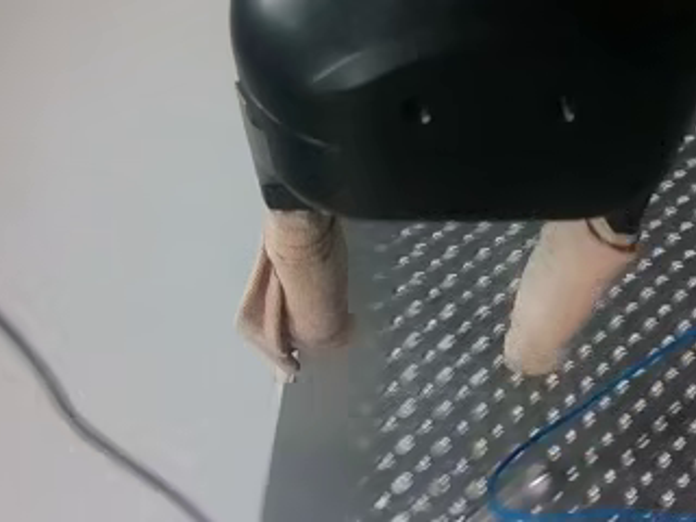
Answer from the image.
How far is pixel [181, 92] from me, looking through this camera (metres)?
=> 0.478 metres
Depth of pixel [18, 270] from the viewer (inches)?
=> 16.4 inches
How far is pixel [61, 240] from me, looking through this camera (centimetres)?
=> 42.4 centimetres
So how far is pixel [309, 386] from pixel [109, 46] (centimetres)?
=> 29.8 centimetres
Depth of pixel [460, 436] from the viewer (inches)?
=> 14.1 inches
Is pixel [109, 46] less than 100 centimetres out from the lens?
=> Yes
